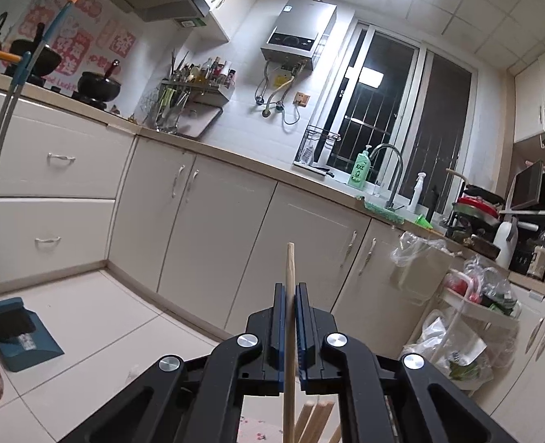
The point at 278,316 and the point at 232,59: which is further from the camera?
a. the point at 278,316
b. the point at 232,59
b.
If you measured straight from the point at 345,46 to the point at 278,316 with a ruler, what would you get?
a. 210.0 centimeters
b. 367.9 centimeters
a.
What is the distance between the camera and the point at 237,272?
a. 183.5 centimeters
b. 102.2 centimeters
b.
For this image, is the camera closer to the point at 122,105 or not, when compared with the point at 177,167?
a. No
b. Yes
a.
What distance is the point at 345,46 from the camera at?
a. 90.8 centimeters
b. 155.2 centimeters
b.
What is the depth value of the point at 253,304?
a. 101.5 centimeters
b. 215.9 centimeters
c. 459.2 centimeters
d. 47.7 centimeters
a.
